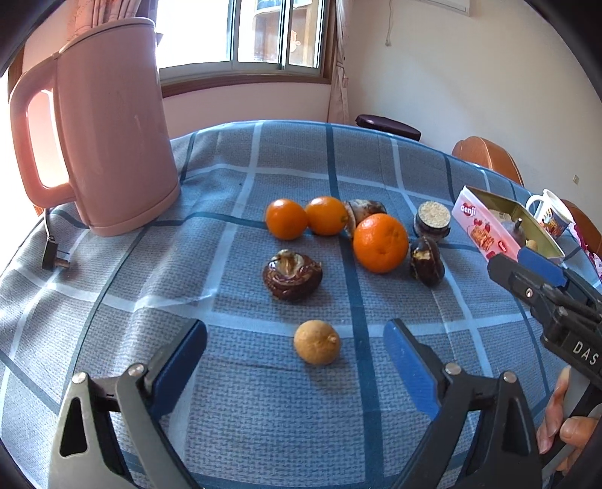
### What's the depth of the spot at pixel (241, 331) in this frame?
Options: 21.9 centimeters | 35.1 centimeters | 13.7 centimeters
13.7 centimeters

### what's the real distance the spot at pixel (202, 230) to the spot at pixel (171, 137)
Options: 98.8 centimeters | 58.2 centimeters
98.8 centimeters

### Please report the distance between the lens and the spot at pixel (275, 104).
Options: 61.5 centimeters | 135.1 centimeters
135.1 centimeters

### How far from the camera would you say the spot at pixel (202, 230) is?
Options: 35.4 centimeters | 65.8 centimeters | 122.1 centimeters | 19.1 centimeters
19.1 centimeters

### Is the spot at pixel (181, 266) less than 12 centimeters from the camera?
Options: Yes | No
No

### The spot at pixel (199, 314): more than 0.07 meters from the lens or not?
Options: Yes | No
Yes

